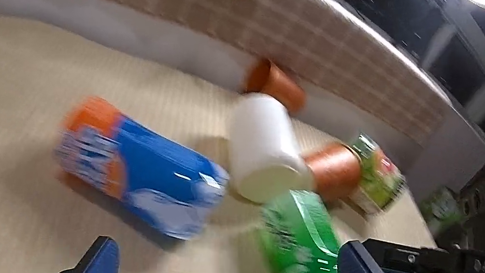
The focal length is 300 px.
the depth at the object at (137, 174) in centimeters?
19.9
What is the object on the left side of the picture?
It is a blue and orange container with white markings, lying on its side.
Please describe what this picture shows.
A blurry, tilted view shows several containers, including blue and orange, white, green, and copper-coloured ones, on a light beige surface, with parts of a gripper at the lower edge.
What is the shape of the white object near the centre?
Roughly cylindrical
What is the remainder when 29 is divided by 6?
The remainder is 5.
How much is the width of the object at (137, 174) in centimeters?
5.8
